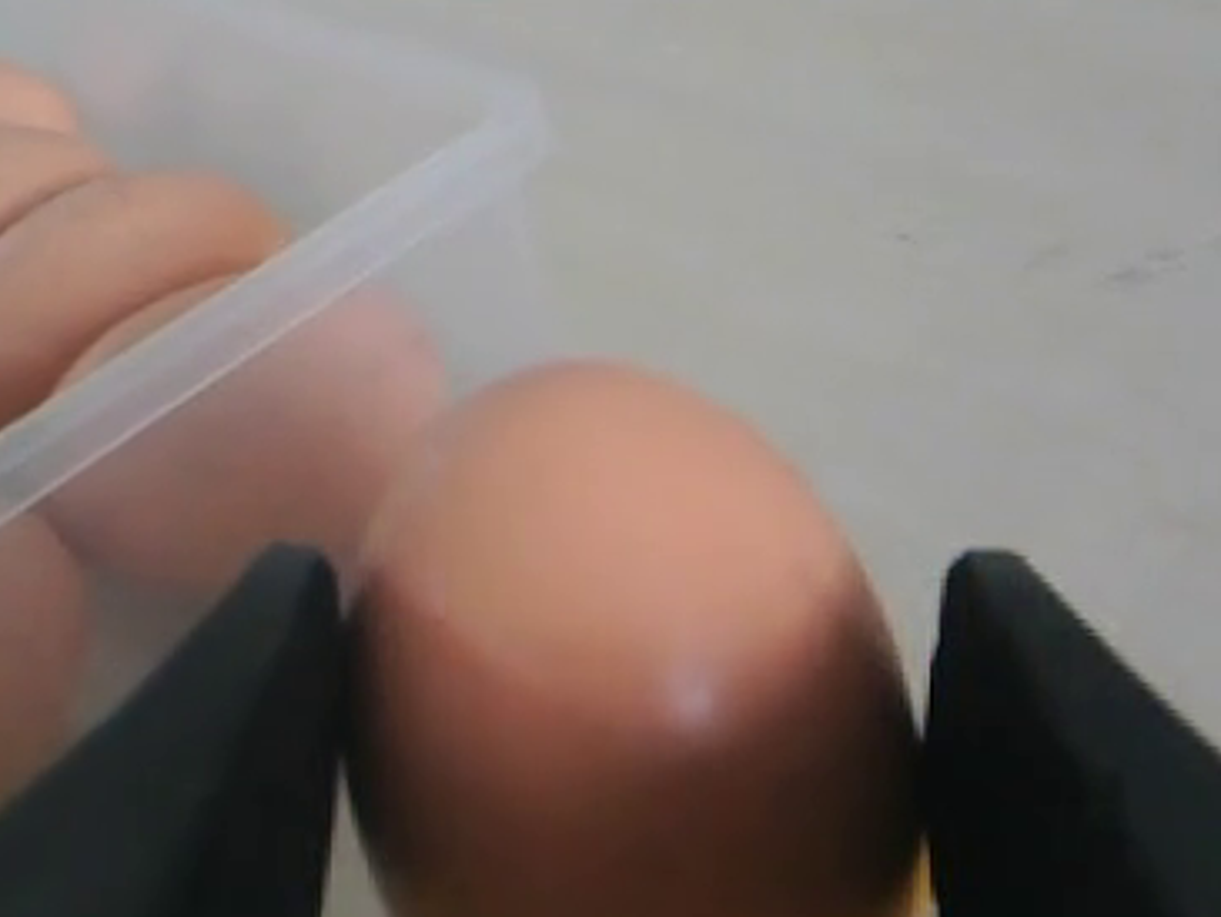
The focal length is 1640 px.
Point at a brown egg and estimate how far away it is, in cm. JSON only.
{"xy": [633, 741], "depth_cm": 9.9}
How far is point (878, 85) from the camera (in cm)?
34.5
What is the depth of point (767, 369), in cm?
26.8
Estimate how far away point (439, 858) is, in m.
0.104
